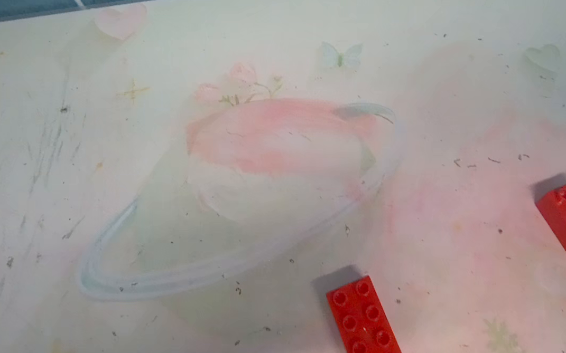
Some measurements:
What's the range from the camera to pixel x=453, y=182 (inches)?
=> I'd say 10.4 inches.
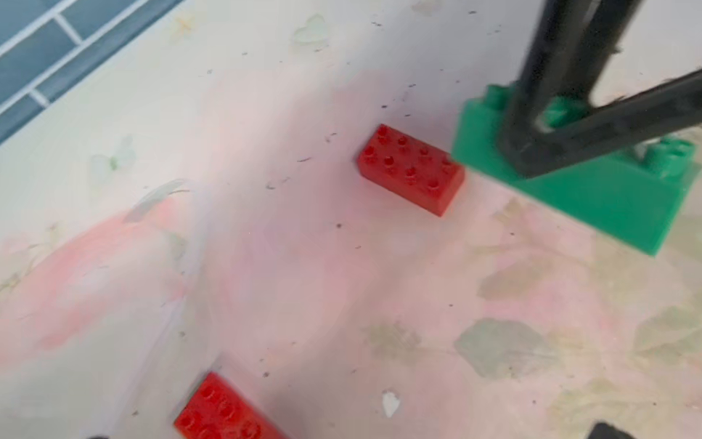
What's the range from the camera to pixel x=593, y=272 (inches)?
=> I'd say 10.6 inches.
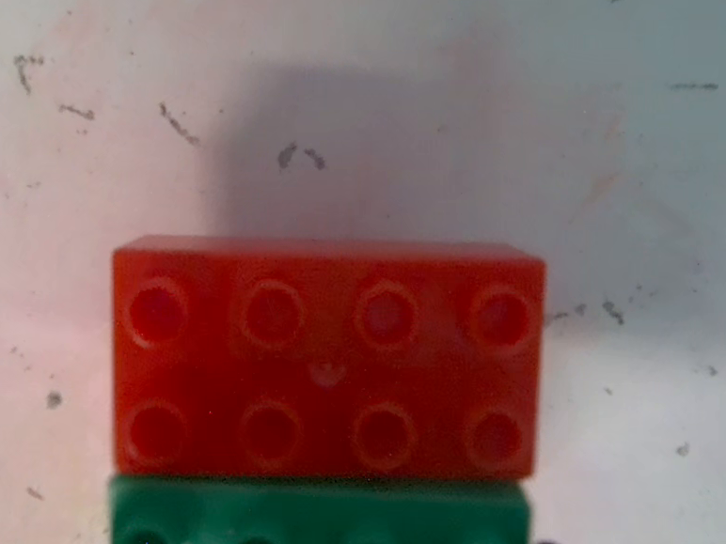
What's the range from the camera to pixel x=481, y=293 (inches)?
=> I'd say 3.3 inches.
